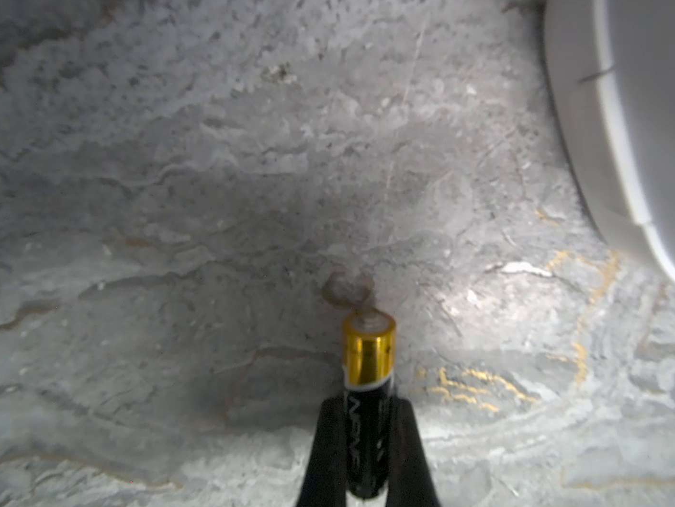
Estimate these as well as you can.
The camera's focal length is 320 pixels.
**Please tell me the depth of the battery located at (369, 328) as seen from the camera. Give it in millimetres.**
83 mm.

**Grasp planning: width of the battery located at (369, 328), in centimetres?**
1.2 cm.

